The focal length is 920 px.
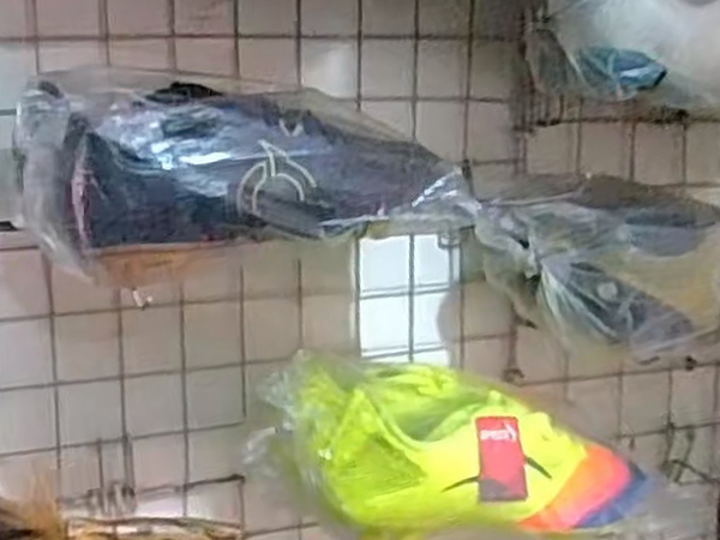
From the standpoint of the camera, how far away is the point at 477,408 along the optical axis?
64.7cm

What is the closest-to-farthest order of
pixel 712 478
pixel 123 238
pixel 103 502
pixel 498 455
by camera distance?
pixel 123 238
pixel 498 455
pixel 103 502
pixel 712 478

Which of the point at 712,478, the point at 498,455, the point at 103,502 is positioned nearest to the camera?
the point at 498,455

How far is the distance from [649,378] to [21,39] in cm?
63.8

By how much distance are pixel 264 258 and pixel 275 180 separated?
7.78 inches

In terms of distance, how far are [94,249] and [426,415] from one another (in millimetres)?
261

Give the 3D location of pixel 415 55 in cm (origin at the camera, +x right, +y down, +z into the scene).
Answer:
(4.4, -17.4, 74.7)

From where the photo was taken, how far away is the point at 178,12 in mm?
664

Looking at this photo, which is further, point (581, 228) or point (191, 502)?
point (191, 502)

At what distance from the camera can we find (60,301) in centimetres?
67.9

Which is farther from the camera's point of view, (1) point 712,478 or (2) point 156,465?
(1) point 712,478

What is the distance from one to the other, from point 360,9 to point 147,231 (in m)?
0.29

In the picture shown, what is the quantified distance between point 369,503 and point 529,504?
0.12m

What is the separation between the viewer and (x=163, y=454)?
28.87 inches

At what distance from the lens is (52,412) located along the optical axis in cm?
69.5

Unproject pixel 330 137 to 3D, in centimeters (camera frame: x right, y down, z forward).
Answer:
(-1.9, -8.1, 56.0)

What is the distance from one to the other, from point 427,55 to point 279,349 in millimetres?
269

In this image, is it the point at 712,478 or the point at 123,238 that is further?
the point at 712,478

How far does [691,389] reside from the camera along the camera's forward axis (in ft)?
3.03

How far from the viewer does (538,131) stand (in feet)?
2.62

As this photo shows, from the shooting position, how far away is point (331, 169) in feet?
1.82

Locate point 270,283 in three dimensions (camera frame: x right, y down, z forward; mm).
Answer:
(-73, 11, 741)

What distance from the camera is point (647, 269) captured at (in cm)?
65.4
